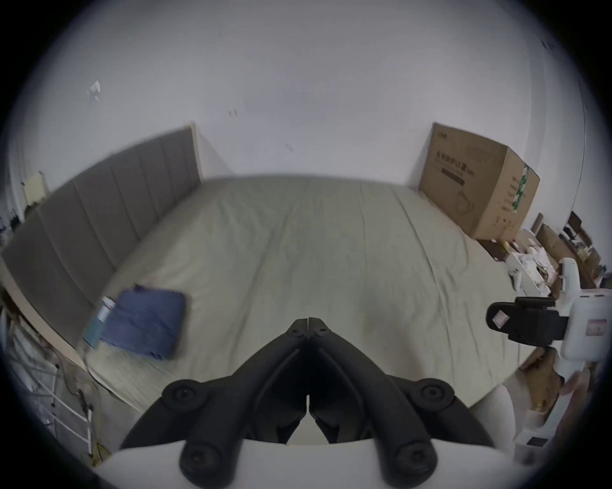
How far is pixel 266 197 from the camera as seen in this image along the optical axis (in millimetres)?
773

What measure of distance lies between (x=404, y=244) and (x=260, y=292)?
1.577 feet

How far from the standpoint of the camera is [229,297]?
0.376m

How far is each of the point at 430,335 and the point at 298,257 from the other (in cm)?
38.4

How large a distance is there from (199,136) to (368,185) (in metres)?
1.073

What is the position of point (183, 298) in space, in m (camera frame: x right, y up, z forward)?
(-0.287, -0.125, 0.350)

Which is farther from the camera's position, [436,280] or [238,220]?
[238,220]

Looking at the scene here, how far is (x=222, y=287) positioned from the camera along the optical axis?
15.51 inches

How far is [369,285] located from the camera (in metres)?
0.425

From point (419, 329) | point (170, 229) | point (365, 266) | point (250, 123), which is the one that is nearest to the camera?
point (419, 329)

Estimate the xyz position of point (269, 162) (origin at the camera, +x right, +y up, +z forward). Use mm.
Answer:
(-219, 500, 1002)

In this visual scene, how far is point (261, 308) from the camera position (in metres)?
0.362

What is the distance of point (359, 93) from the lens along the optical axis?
73.6cm

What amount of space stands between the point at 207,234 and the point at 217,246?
0.089 m

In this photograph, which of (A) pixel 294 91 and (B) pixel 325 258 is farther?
(A) pixel 294 91

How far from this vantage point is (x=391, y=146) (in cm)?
93.7

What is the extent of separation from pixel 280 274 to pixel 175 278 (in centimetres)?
29.1

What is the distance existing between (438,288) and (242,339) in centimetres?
50.7

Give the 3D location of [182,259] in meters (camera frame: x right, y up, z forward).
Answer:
(-0.367, -0.042, 0.454)

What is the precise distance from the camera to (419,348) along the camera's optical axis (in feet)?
0.951

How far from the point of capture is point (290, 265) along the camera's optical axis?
0.462m

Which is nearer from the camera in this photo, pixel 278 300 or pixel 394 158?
pixel 278 300

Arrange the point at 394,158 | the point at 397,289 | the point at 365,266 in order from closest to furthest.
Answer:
1. the point at 397,289
2. the point at 365,266
3. the point at 394,158
